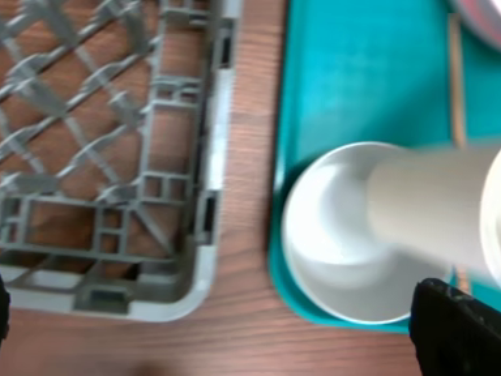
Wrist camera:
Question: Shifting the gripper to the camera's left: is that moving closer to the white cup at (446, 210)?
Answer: no

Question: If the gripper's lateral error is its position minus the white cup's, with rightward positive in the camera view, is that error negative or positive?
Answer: negative

